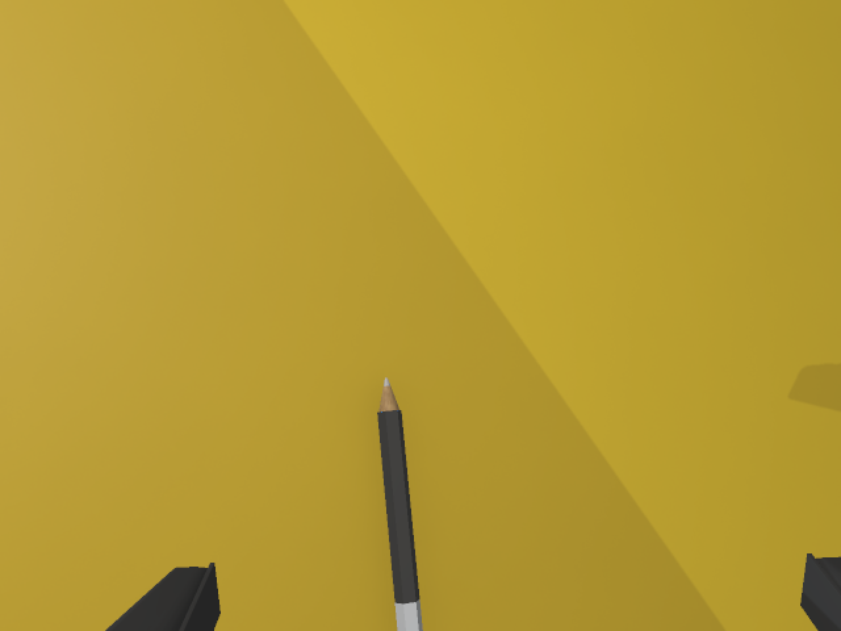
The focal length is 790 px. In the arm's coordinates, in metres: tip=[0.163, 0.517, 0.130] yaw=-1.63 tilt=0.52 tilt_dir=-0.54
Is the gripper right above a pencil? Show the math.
Pencil: pixel (398, 513)
Spot straight below the gripper: (380, 520)
Gap right in the image: about 0.005 m
Gap up in the image: about 0.002 m
Image right, in the arm's axes = (cos(yaw), sin(yaw)) = (cos(-1.63), sin(-1.63)) = (-0.059, -0.998)
Image up, in the arm's axes = (-sin(yaw), cos(yaw)) = (0.998, -0.059)
Move = gap right * image right + gap up * image up = 0.005 * (-0.059, -0.998) + 0.002 * (0.998, -0.059) = (0.002, -0.005) m
Target = tip + move = (0.163, 0.517) + (0.002, -0.005) = (0.165, 0.512) m
Distance to move = sqrt(0.002^2 + (-0.005)^2) = 0.005 m
Lined up (within 0.02 m)? 0.005 < 0.02, so yes
